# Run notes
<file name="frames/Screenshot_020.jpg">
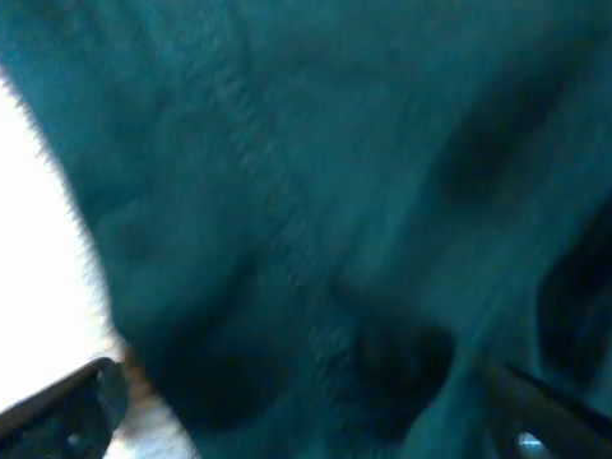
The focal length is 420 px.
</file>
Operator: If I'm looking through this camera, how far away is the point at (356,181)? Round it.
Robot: 11 cm
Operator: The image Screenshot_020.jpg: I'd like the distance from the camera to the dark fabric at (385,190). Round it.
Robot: 11 cm
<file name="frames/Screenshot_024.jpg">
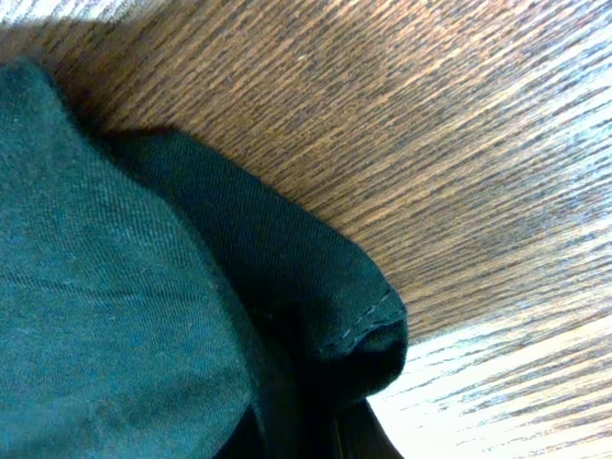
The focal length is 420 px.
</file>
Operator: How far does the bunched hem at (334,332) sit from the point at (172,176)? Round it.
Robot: 5 cm
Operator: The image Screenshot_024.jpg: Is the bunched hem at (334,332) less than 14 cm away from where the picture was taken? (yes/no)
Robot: Yes
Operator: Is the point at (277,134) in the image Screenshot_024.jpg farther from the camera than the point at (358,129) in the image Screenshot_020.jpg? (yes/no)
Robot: No
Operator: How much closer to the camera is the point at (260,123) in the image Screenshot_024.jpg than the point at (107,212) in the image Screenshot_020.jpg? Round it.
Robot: 2 cm
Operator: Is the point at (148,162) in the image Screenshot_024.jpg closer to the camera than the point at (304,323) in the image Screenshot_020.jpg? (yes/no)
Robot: Yes
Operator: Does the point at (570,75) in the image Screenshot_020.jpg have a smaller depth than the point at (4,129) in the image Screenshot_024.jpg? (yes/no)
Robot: No
